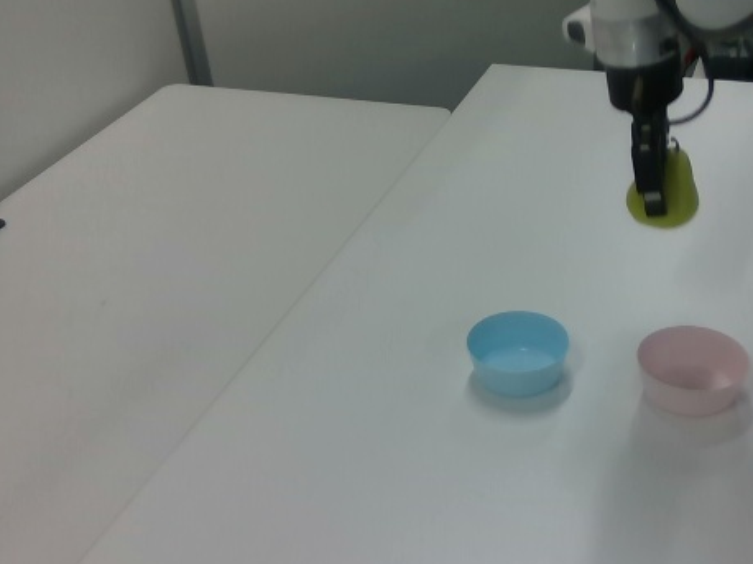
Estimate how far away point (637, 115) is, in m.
1.003
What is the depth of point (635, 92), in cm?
98.7
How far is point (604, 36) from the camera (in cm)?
95.9
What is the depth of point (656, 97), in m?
0.988
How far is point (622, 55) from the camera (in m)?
0.958
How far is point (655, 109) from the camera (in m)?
0.995
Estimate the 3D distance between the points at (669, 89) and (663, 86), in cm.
1.0
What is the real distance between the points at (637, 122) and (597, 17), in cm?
11.4
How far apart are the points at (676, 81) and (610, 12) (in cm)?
10.5
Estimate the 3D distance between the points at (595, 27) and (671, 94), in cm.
10.3
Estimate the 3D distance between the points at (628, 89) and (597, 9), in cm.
8.6
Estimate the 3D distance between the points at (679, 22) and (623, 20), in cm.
10.5
